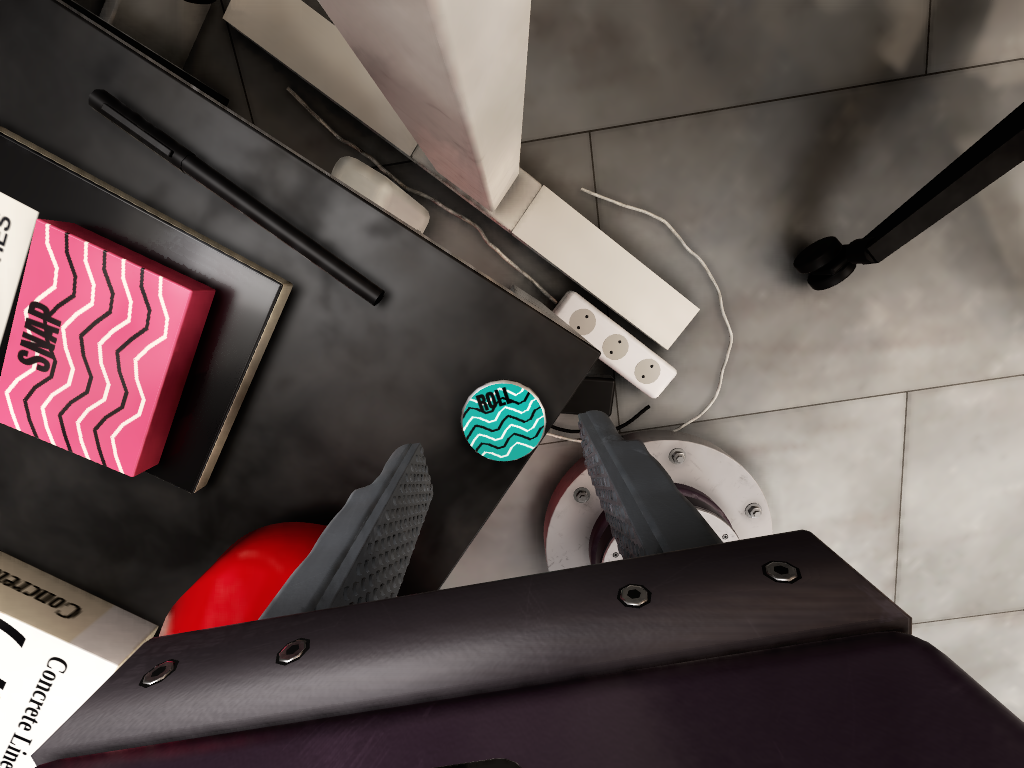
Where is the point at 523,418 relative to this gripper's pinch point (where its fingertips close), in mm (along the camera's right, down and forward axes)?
(9, -12, 37)

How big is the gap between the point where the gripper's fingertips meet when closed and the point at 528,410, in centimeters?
4.1

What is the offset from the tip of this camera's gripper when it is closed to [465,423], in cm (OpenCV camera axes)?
(-2.0, -0.9, 3.8)

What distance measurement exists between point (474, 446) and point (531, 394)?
0.04 metres

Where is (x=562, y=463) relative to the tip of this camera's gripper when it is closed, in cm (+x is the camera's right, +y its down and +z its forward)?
(8.5, 10.0, 53.3)

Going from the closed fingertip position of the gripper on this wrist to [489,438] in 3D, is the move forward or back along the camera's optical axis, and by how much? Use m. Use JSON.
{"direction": "forward", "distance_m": 0.040}

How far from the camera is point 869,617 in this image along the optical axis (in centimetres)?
5.2

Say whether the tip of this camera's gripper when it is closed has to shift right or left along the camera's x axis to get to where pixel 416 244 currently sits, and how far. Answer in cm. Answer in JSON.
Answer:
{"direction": "left", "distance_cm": 4.1}

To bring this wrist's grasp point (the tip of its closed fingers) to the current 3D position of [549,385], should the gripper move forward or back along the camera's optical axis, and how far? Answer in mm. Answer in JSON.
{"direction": "forward", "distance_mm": 39}

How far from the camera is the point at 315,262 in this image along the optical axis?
200 mm

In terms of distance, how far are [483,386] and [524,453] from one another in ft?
0.13

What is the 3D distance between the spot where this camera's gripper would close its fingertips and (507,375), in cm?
5.0

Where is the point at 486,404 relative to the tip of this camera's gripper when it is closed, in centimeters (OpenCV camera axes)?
(-0.9, -1.9, 3.6)

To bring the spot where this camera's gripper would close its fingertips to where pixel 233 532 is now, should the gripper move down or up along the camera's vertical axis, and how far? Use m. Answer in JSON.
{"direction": "down", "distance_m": 0.052}

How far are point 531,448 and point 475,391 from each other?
0.134 feet

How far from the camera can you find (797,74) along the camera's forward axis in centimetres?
58.6

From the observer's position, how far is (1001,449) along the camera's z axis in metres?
0.71

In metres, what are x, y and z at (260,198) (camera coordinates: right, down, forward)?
(-0.115, -0.085, 0.201)

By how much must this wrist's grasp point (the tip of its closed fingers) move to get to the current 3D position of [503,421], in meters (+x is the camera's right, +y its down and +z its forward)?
(-0.001, -0.010, 0.038)

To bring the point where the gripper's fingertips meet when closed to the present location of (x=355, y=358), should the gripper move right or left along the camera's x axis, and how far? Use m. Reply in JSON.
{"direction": "left", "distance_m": 0.074}
